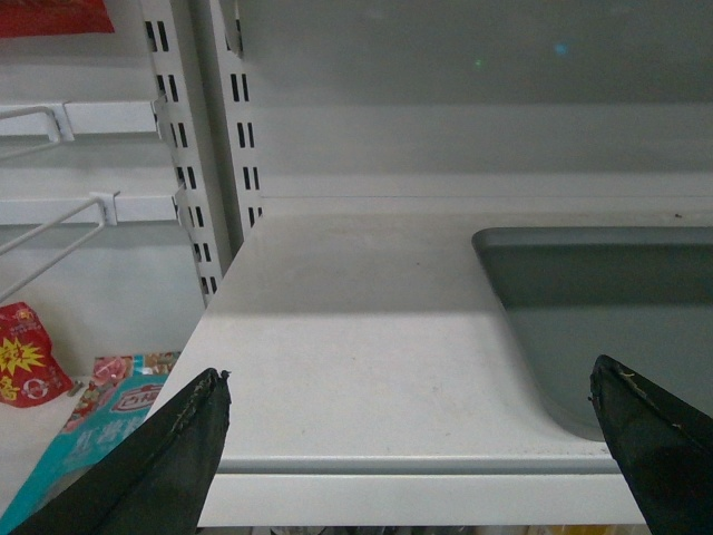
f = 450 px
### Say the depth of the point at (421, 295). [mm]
I'd estimate 379mm.

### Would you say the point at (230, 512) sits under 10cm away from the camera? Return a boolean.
false

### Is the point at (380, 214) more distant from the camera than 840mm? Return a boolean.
false

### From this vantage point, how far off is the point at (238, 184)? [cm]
Maybe 52.6cm.

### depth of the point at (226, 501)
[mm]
The camera is 233mm from the point at (226, 501).

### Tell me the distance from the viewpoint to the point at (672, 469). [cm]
The camera is 7.7cm from the point at (672, 469).

